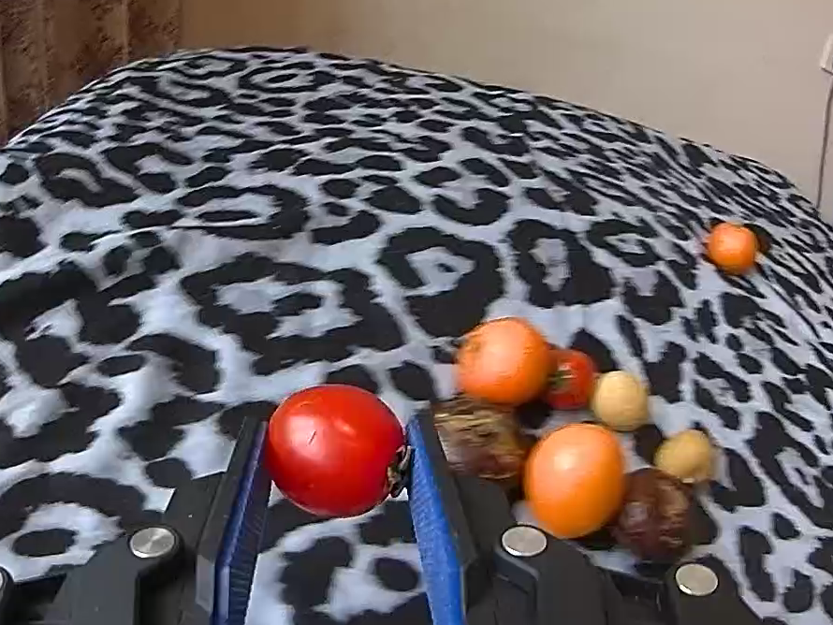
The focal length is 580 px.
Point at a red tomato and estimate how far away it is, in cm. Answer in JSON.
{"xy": [335, 443], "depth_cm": 10.7}
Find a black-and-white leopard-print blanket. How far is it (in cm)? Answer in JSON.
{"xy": [215, 236], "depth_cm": 27.0}
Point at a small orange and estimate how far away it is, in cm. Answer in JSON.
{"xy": [575, 468], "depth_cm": 17.7}
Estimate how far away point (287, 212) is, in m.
0.308
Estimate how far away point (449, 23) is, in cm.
108.5
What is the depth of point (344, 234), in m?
0.310
